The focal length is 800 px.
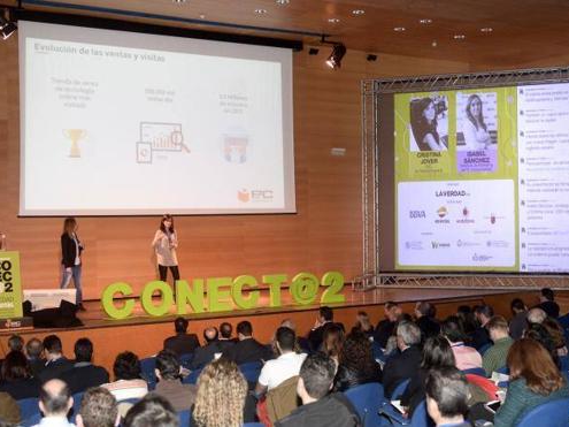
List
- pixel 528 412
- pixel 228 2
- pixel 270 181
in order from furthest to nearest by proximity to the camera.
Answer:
pixel 270 181 > pixel 228 2 > pixel 528 412

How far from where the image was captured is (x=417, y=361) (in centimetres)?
578

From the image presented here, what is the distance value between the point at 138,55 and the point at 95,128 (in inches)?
53.4

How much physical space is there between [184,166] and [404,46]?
484 cm

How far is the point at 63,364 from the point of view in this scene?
678 cm

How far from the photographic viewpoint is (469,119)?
13.0m

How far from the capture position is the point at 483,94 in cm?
1296

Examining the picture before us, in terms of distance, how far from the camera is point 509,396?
4.18m

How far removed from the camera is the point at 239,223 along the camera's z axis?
1422 centimetres

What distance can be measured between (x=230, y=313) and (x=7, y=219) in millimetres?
3915

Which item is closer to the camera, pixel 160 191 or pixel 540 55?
pixel 160 191

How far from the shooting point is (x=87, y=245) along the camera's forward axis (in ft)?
42.0

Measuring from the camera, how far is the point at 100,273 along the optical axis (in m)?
12.9

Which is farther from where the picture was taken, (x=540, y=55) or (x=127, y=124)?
(x=540, y=55)

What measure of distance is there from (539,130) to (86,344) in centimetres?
859

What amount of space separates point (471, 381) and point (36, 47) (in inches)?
358

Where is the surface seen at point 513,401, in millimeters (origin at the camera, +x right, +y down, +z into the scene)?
(1201, 985, 4148)

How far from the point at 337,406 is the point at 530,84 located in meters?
10.1

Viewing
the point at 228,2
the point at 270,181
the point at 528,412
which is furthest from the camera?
the point at 270,181

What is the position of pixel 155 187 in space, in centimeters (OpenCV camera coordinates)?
(-206, -42, 1292)

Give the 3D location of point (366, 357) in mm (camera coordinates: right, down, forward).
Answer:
(561, 988, 5472)

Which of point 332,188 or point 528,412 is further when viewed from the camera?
point 332,188

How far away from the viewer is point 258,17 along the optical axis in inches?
494
